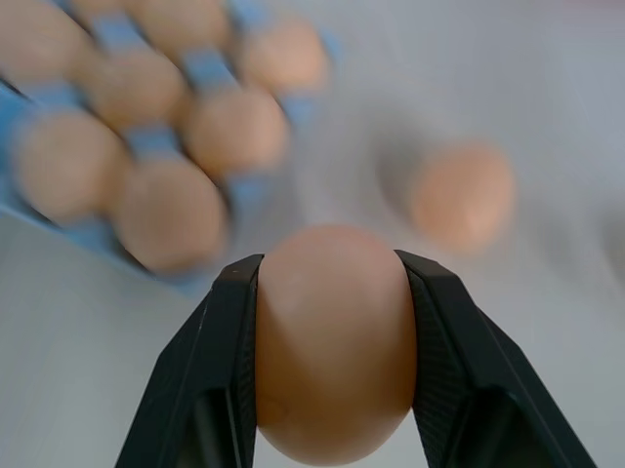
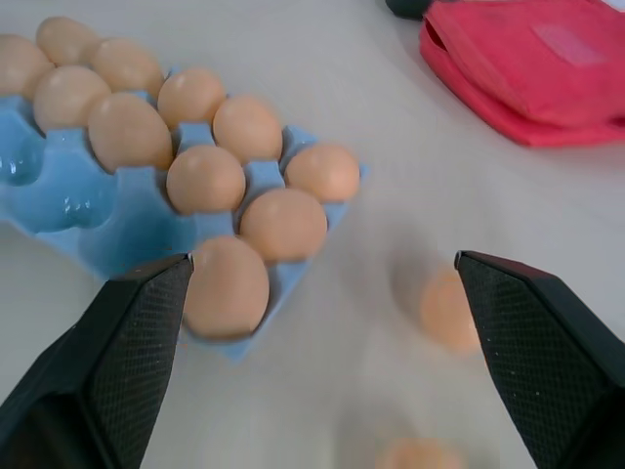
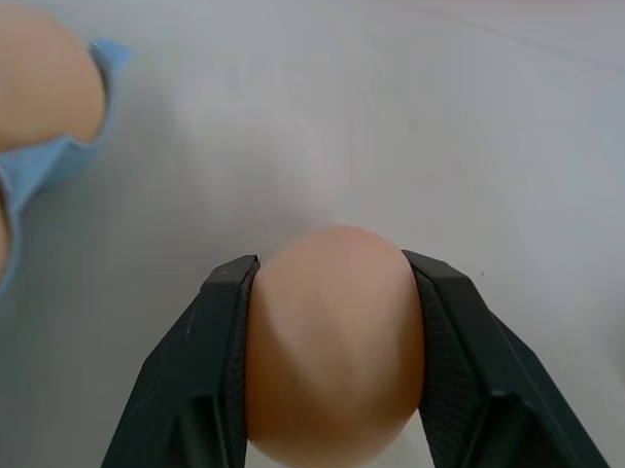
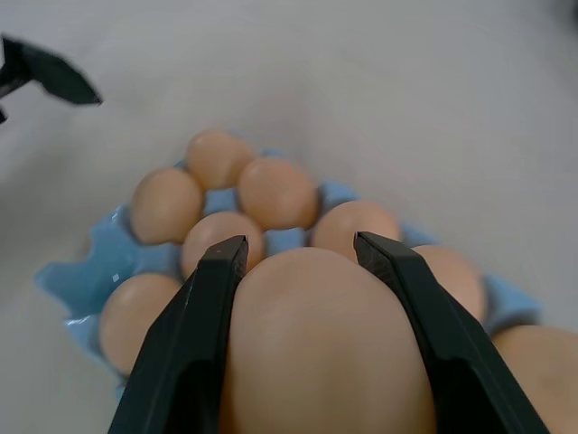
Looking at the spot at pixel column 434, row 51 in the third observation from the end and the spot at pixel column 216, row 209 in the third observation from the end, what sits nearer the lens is the spot at pixel column 216, row 209 in the third observation from the end.
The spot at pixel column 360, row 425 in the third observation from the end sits 147 millimeters from the camera.
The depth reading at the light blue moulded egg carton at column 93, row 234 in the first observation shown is 162 millimeters.
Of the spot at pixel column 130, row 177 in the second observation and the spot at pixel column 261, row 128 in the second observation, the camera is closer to the spot at pixel column 130, row 177 in the second observation.
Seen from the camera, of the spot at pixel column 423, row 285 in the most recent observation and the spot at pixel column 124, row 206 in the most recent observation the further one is the spot at pixel column 124, row 206 in the most recent observation.
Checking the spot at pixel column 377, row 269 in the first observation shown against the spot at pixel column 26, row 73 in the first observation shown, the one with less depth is the spot at pixel column 377, row 269 in the first observation shown.
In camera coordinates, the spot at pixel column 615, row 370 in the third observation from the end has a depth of 56 millimeters.
